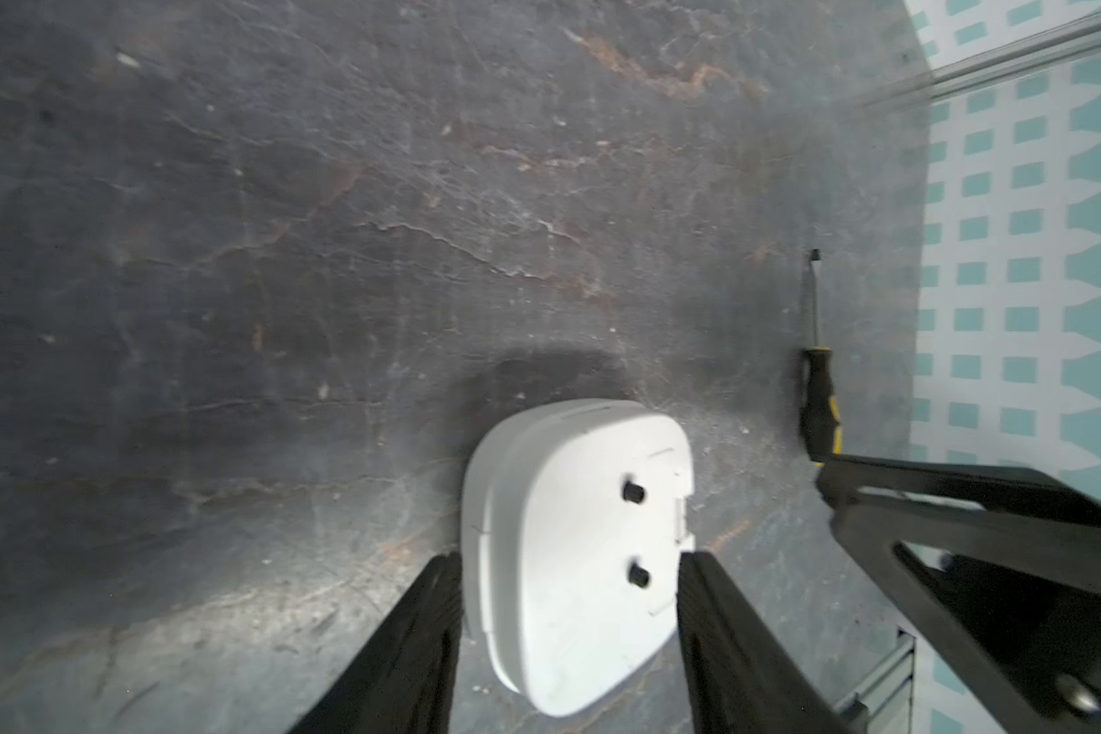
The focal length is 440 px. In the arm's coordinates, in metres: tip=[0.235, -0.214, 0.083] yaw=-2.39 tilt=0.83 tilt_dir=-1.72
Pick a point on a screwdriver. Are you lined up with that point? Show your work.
Screwdriver: pixel (821, 417)
Going straight down, the gripper lands at: (427, 495)
Error right in the image: about 0.297 m
Error up in the image: about -0.006 m (as if seen from straight overhead; perspective puts the point's pixel above the landing spot)
Image right, in the arm's axes = (cos(yaw), sin(yaw)) = (cos(-2.39), sin(-2.39)) = (-0.731, -0.683)
Image up, in the arm's axes = (-sin(yaw), cos(yaw)) = (0.683, -0.731)
Move = error right * image right + error up * image up = 0.297 * (-0.731, -0.683) + (-0.006) * (0.683, -0.731) = (-0.221, -0.198) m
New position = tip + move = (0.235, -0.214) + (-0.221, -0.198) = (0.014, -0.412) m
Distance to move = sqrt((-0.221)^2 + (-0.198)^2) = 0.297 m
Lined up (within 0.02 m)? 0.297 >= 0.02, so no
